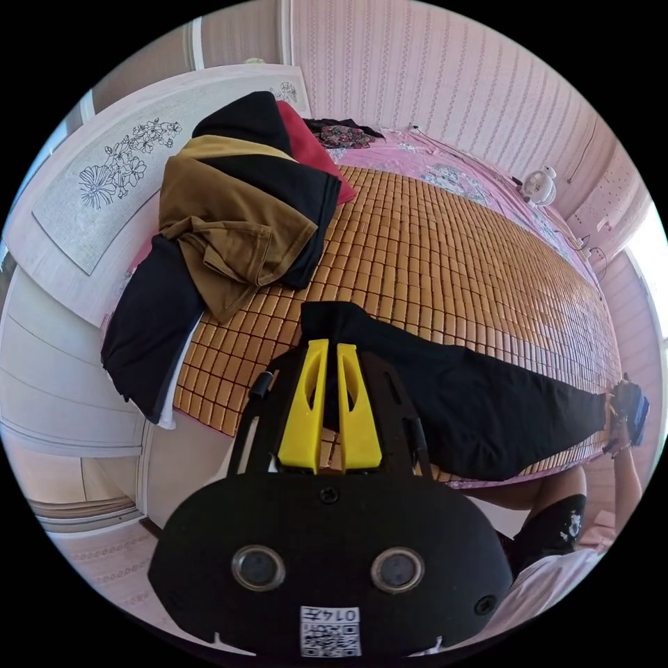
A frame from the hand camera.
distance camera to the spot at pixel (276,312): 316 millimeters
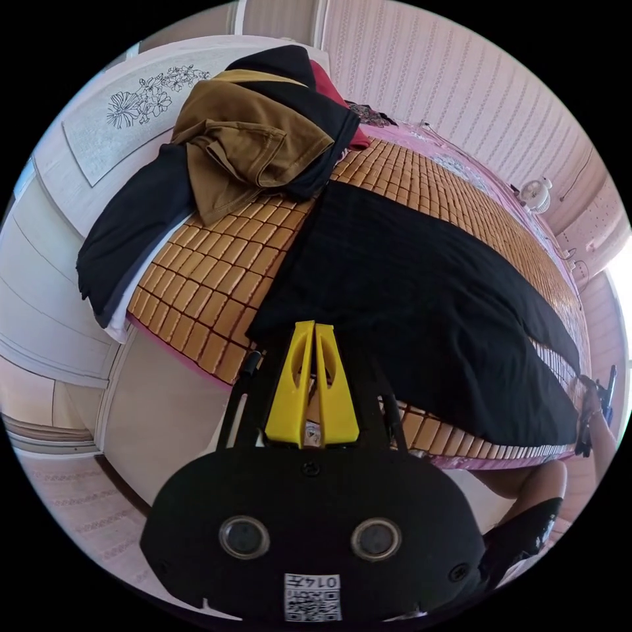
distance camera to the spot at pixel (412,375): 170 millimeters
